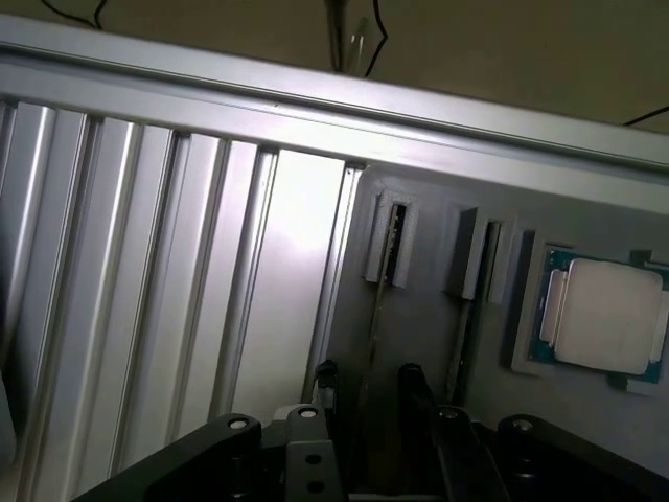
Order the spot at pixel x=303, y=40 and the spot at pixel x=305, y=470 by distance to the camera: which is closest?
The spot at pixel x=305, y=470
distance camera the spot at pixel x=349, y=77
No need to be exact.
18 centimetres
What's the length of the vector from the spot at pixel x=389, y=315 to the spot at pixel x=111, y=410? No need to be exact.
13 centimetres
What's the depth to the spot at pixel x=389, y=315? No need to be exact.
18 centimetres
